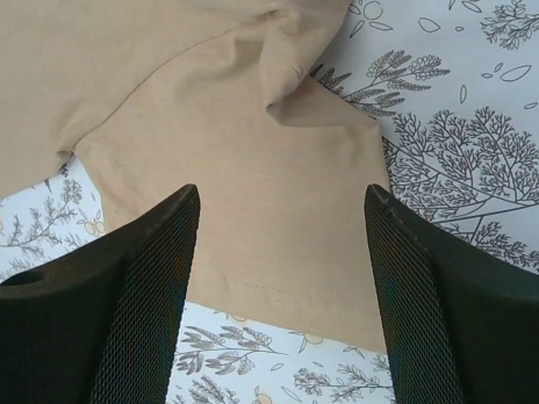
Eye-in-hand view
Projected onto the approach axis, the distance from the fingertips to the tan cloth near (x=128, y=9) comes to 13.2 centimeters.
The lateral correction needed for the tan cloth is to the left.
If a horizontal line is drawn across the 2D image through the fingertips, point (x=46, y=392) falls below it.
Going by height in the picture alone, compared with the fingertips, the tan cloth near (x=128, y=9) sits higher.
